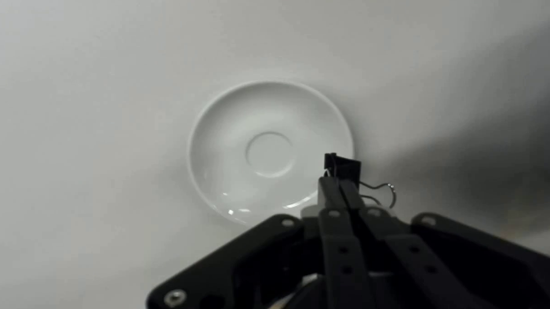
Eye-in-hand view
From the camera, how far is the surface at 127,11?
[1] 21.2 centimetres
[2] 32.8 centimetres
1

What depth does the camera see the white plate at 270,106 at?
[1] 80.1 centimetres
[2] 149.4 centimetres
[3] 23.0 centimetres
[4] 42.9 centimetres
3

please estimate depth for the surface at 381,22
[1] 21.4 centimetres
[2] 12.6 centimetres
1

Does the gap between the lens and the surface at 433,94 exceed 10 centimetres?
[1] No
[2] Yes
2

